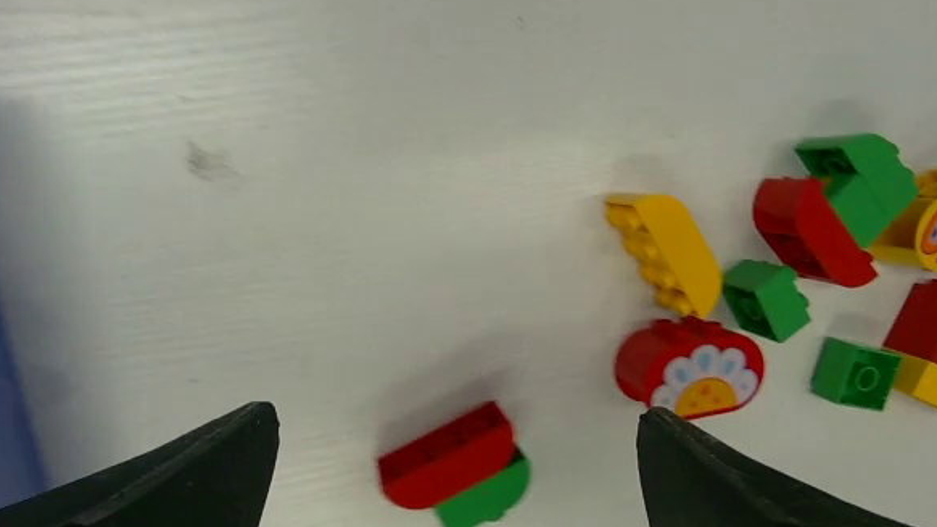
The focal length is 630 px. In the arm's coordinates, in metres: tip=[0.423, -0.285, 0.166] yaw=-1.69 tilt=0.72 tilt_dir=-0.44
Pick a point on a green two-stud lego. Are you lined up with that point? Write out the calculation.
Green two-stud lego: pixel (870, 187)
Where the gripper would land if lowered straight down: (381, 322)
Gap right in the image ~ 0.215 m
Gap up in the image ~ 0.060 m
Image right, in the arm's axes = (cos(yaw), sin(yaw)) = (cos(-1.69), sin(-1.69)) = (-0.119, -0.993)
Image up, in the arm's axes = (-sin(yaw), cos(yaw)) = (0.993, -0.119)
Move = gap right * image right + gap up * image up = 0.215 * (-0.119, -0.993) + 0.060 * (0.993, -0.119) = (0.034, -0.221) m
Goal = tip + move = (0.423, -0.285) + (0.034, -0.221) = (0.457, -0.506) m
Length of the move = sqrt(0.034**2 + (-0.221)**2) = 0.224 m
Lined up (within 0.02 m)? 0.224 >= 0.02, so no
